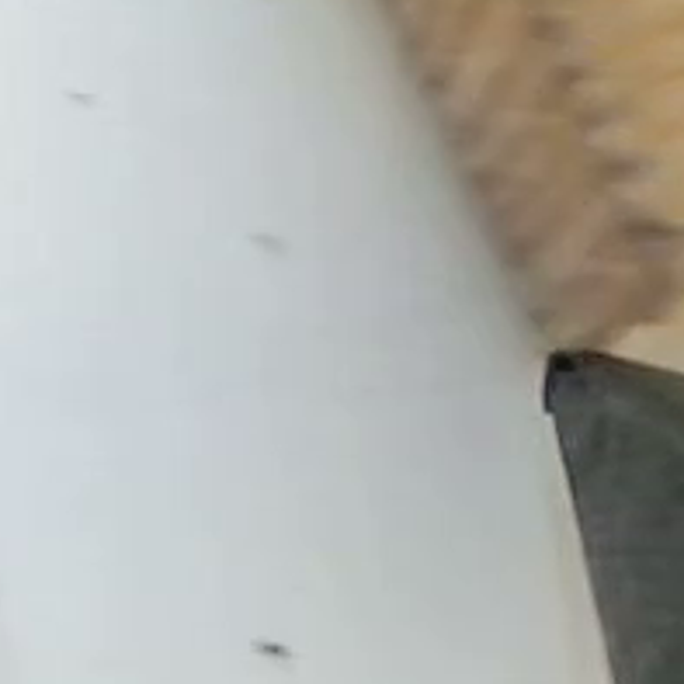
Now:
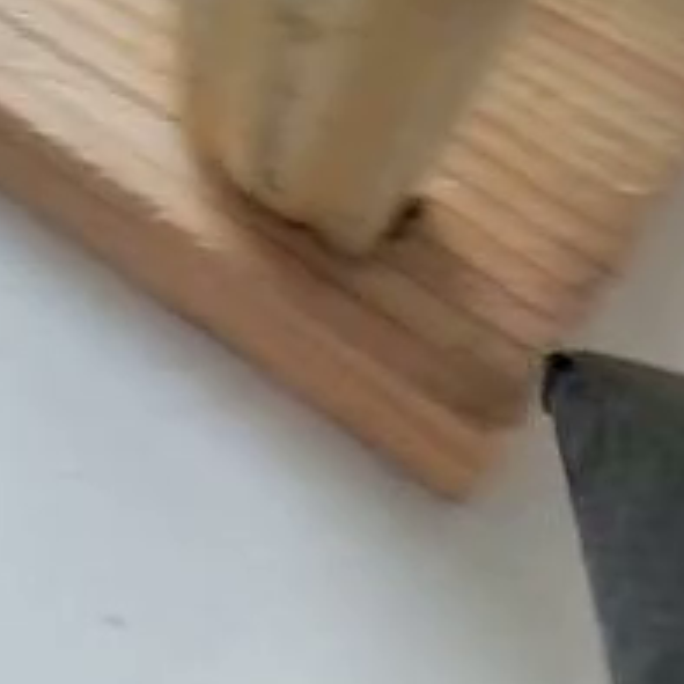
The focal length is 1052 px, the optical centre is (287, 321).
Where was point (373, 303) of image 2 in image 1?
moved
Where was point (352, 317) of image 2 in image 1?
moved
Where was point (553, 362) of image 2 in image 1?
on the gripper
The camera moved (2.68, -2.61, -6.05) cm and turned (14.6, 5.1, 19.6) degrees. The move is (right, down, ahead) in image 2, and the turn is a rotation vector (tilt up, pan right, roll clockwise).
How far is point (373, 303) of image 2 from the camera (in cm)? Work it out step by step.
Same point in image 1: it moved, so can't triangulate
Depth ~ 14.8 cm
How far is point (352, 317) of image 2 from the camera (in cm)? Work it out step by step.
Same point in image 1: it moved, so can't triangulate
Depth ~ 14.7 cm
